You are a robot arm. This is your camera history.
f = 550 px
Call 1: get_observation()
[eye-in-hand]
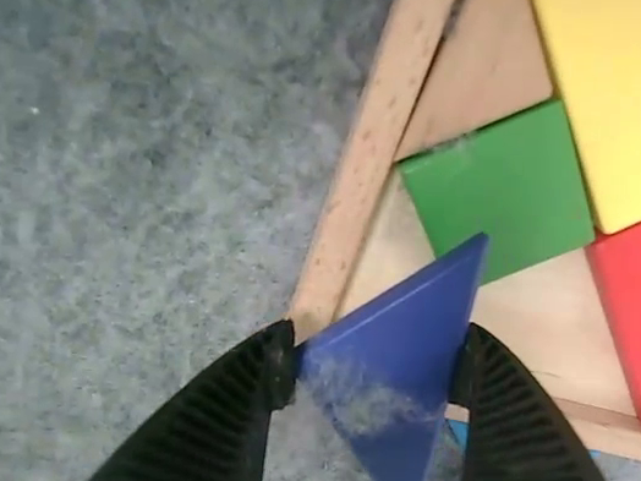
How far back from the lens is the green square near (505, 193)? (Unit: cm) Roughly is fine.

12 centimetres

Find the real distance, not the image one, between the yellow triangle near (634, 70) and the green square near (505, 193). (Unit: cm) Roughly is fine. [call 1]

3 centimetres

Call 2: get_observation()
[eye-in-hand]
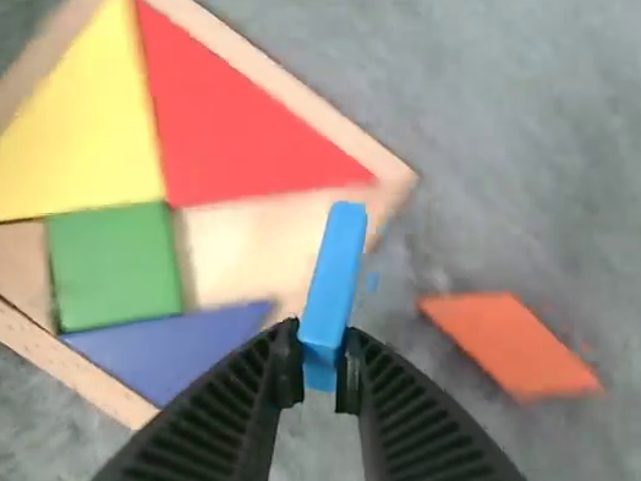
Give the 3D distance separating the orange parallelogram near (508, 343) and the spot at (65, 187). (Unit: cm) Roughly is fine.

15 centimetres

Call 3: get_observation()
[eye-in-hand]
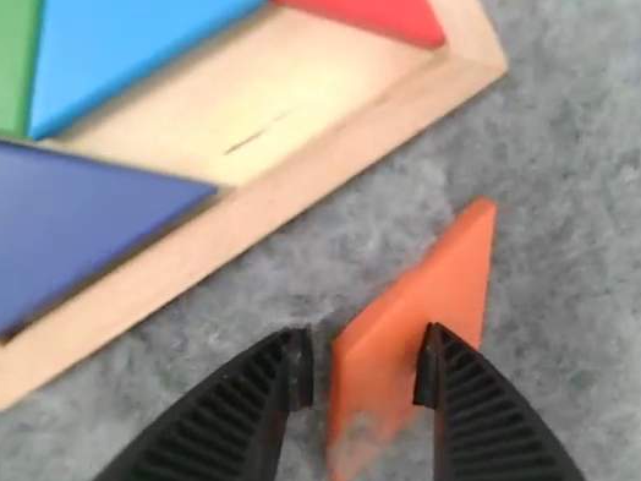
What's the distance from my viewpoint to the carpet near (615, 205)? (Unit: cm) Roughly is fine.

13 centimetres

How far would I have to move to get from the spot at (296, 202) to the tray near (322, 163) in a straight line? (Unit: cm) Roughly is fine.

1 centimetre

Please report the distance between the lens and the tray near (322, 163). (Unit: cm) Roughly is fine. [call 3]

11 centimetres

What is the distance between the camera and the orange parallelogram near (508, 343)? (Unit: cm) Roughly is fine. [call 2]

19 centimetres

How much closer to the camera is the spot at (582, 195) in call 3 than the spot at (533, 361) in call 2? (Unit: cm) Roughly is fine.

6 centimetres

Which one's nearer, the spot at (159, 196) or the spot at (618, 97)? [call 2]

the spot at (159, 196)

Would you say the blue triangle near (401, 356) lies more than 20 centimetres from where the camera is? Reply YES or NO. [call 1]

NO

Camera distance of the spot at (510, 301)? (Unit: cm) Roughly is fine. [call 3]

13 centimetres

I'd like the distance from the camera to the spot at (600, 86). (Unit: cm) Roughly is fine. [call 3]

12 centimetres

